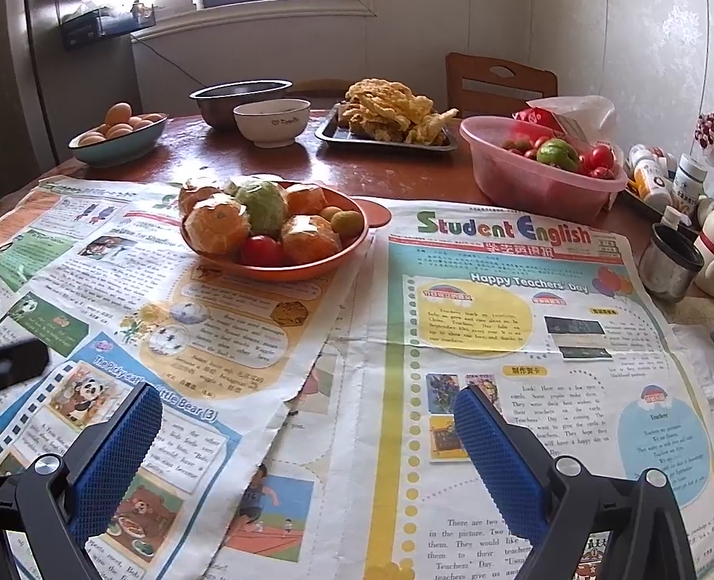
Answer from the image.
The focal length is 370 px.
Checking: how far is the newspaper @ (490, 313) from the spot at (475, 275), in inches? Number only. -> 1.7
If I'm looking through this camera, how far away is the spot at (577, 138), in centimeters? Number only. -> 40.4
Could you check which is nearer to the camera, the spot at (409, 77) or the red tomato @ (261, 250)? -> red tomato @ (261, 250)
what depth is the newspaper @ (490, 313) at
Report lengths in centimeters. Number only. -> 24.3
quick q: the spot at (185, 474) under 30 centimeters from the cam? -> Yes
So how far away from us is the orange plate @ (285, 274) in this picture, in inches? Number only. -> 9.1
